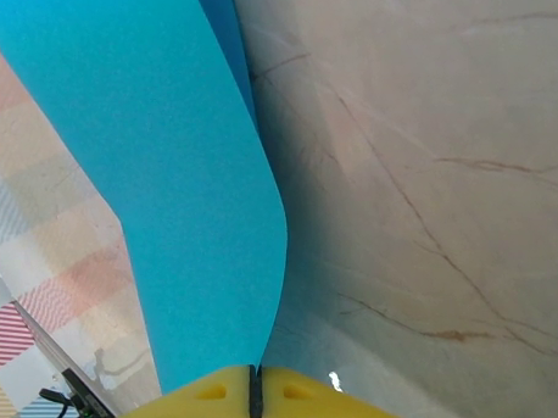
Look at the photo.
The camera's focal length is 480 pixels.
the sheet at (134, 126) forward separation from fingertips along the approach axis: 4.7cm
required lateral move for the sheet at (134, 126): left
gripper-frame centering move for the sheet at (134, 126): left by 3.0cm and up by 4.0cm
